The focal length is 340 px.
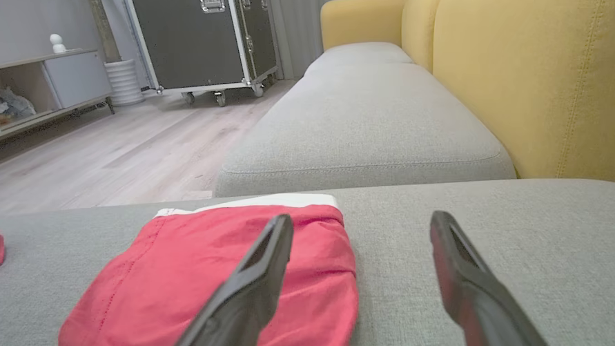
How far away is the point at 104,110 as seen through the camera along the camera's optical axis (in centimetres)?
309.5

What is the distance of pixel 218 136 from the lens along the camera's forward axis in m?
2.033

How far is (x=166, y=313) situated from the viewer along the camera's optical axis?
0.208m

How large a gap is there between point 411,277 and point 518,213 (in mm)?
155

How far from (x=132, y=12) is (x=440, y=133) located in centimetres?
258.3

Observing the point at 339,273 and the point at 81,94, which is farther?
the point at 81,94

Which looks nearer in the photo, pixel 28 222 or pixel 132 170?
pixel 28 222

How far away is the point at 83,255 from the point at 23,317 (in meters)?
0.079

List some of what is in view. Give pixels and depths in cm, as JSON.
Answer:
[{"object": "folded garment", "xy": [190, 280], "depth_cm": 22.5}]

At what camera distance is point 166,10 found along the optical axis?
8.212ft

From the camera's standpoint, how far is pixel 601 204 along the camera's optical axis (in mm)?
321

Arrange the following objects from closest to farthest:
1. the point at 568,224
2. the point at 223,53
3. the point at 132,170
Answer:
the point at 568,224
the point at 132,170
the point at 223,53

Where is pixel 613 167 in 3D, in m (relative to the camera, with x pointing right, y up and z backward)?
(0.470, 0.011, -0.462)

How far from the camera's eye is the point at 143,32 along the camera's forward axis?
258.2cm

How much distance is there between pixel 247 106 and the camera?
8.737 feet

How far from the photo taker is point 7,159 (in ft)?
7.083

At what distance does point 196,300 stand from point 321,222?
101 millimetres

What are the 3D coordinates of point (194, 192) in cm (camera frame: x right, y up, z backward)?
(-42.5, -7.8, -137.9)
